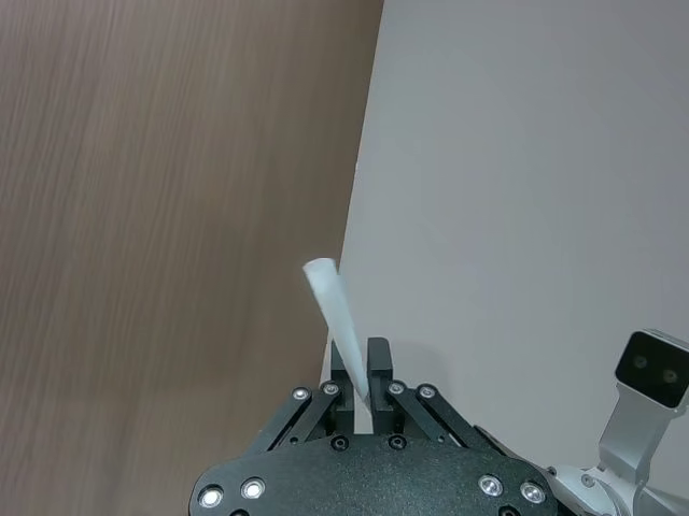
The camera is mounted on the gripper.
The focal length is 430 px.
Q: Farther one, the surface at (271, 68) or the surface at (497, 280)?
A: The surface at (497, 280)
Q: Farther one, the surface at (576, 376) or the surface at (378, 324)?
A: The surface at (378, 324)
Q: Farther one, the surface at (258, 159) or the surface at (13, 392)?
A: The surface at (258, 159)
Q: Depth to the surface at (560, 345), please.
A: 0.723 m
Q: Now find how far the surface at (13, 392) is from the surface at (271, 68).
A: 0.506 m
